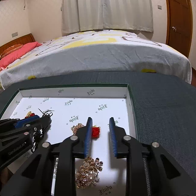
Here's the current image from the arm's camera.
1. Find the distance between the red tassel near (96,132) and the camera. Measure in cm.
About 13.3cm.
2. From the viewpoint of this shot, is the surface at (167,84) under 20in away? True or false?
True.
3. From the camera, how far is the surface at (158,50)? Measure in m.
About 0.274m.
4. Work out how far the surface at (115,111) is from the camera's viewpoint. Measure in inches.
About 6.7in.
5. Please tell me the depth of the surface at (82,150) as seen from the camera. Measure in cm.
About 6.7cm.
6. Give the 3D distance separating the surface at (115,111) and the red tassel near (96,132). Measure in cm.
About 5.8cm.
